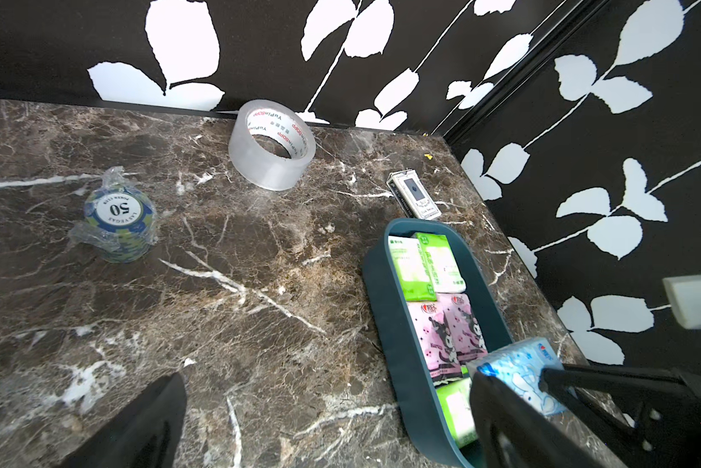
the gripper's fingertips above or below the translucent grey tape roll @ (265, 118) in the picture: below
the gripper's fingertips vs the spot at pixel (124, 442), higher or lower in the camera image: higher
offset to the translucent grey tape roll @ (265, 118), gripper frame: 87 millimeters left, 38 millimeters up and 325 millimeters forward
